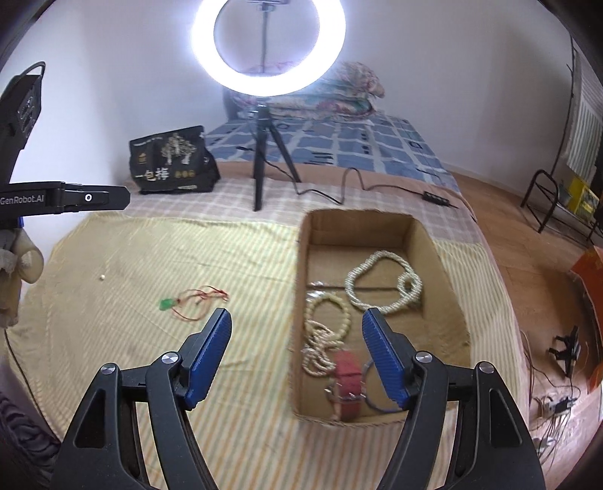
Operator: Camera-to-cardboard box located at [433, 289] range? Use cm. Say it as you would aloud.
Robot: Twenty-five centimetres.
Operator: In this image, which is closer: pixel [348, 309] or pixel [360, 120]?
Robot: Pixel [348, 309].
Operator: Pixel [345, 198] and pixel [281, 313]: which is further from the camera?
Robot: Pixel [345, 198].
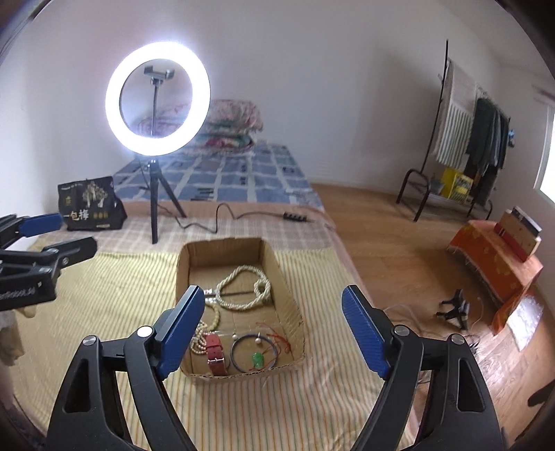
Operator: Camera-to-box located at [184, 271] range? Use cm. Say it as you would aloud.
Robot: Thirty-seven centimetres.
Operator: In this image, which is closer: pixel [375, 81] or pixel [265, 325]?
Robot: Pixel [265, 325].
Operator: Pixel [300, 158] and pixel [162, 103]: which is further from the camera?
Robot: Pixel [300, 158].
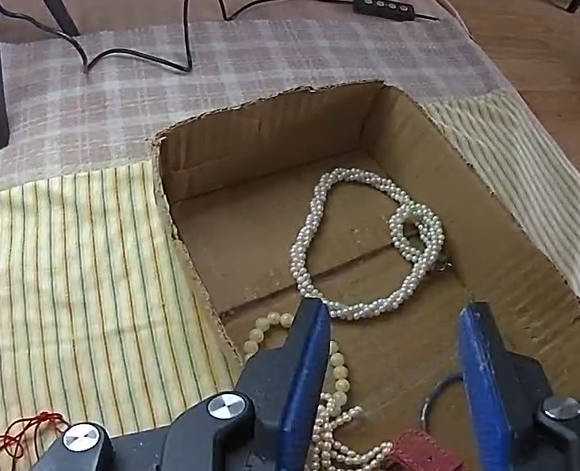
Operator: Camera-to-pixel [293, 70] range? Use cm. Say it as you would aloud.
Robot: Forty centimetres.
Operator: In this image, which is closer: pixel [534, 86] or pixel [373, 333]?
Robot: Pixel [373, 333].
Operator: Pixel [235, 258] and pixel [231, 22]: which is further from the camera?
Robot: Pixel [231, 22].
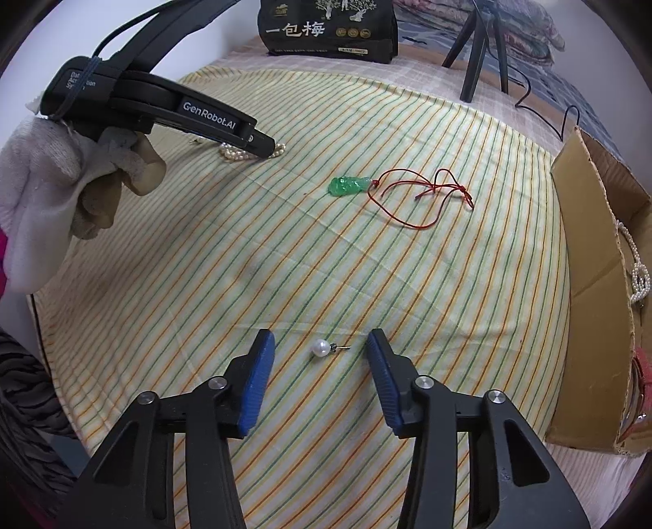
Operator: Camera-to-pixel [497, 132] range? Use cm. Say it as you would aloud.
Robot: Eighteen centimetres.
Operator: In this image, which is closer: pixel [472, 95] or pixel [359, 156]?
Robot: Pixel [359, 156].
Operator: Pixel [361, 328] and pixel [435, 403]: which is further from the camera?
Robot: Pixel [361, 328].
